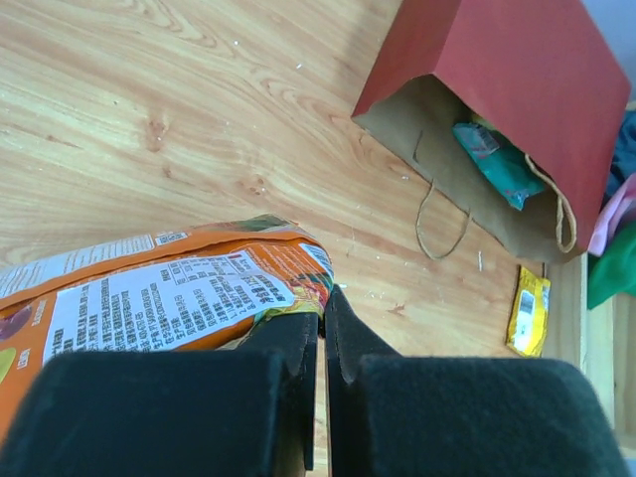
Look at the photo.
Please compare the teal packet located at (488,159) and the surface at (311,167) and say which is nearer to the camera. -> The surface at (311,167).
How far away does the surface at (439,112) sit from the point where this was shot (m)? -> 0.484 m.
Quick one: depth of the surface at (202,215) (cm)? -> 31.0 cm.
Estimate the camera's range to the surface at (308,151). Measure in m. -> 0.373 m.
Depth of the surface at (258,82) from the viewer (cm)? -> 35.3 cm.
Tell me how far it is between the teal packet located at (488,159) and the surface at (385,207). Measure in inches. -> 6.6 in.
